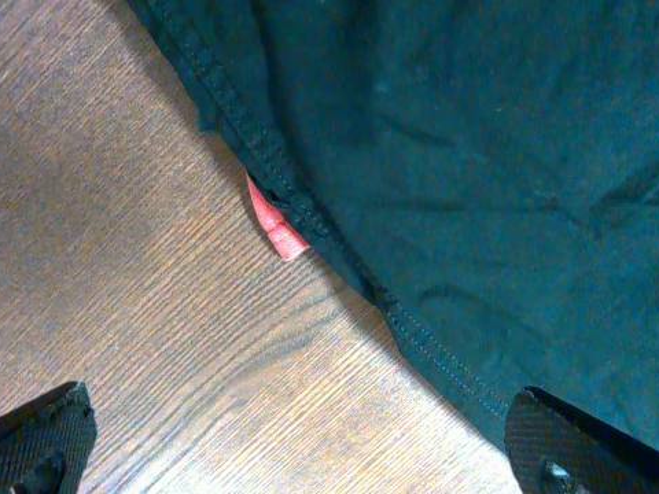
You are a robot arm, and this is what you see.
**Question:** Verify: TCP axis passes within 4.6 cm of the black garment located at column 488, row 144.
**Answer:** No.

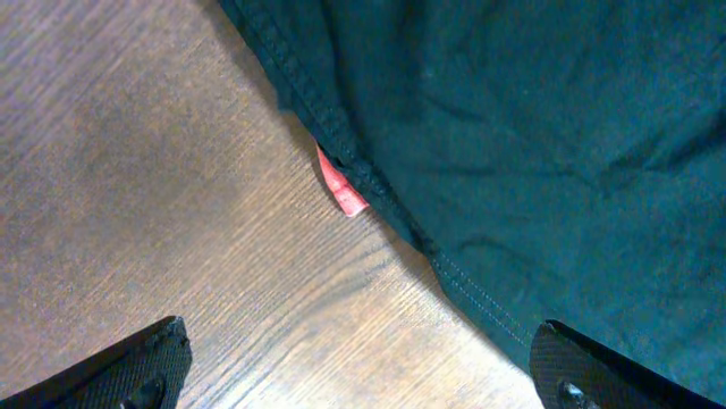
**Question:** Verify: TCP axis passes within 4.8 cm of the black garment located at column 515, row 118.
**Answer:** No.

